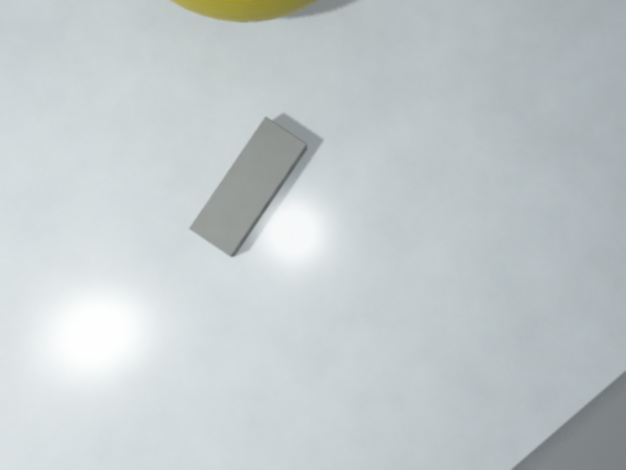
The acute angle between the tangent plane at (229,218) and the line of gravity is 90 deg.
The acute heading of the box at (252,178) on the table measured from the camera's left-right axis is 56 deg.
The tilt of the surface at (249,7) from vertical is 2 deg.
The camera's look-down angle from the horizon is 88 deg.
